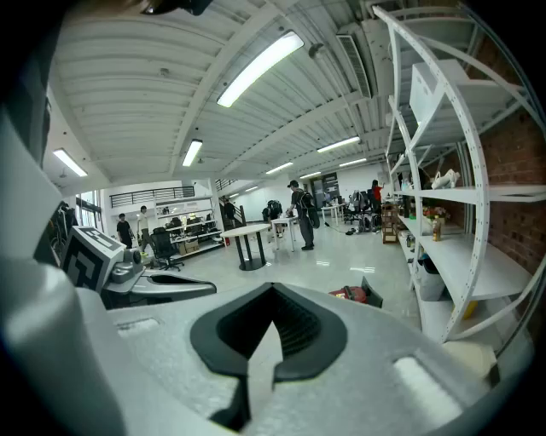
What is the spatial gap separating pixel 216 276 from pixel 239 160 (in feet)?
11.361

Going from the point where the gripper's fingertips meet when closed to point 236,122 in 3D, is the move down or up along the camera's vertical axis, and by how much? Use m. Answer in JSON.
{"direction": "up", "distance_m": 2.063}

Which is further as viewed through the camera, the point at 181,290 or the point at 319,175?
the point at 319,175

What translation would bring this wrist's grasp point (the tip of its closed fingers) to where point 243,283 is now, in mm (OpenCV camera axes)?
(-459, 918, 1768)

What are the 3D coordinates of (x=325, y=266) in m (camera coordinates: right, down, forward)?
(0.836, 0.741, 1.931)

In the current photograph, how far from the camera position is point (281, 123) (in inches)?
97.31

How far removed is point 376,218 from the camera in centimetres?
317.5

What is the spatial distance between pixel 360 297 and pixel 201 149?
400.7 cm

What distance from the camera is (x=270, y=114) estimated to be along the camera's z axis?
2137mm

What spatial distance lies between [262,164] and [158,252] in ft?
14.966

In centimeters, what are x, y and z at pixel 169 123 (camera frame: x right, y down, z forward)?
(-185.9, -175.6, 159.0)

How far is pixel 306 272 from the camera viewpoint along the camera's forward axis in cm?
187.7

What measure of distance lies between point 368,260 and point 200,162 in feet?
13.512

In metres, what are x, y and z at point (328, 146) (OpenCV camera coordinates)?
(1.575, -2.116, 3.210)

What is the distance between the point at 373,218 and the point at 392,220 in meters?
1.023

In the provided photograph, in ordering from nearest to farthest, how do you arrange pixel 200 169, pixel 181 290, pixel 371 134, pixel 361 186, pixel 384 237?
pixel 181 290
pixel 384 237
pixel 371 134
pixel 200 169
pixel 361 186

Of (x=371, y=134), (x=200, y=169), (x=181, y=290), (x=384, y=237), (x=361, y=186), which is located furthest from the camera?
(x=361, y=186)

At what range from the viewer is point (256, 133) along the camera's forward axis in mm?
2735

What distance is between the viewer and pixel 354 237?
119.32 inches

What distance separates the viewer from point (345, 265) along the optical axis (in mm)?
1822

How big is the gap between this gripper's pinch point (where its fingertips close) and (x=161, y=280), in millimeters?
152

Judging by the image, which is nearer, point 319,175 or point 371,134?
point 371,134

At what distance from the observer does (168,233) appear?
2891mm

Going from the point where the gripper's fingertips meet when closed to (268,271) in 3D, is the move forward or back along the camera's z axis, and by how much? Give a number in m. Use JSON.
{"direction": "forward", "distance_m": 2.051}

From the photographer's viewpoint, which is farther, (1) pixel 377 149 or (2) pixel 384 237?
(1) pixel 377 149

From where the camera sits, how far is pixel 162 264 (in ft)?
9.488

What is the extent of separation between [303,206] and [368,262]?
1637mm
